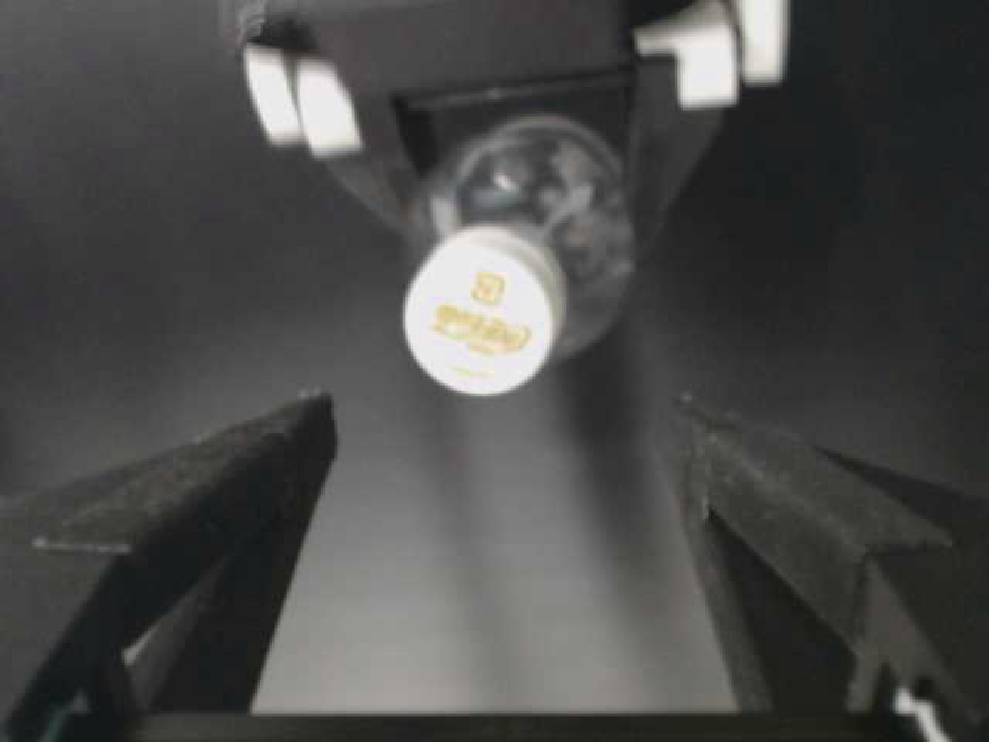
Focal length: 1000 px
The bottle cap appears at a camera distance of 208 mm.
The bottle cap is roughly 33 mm across.
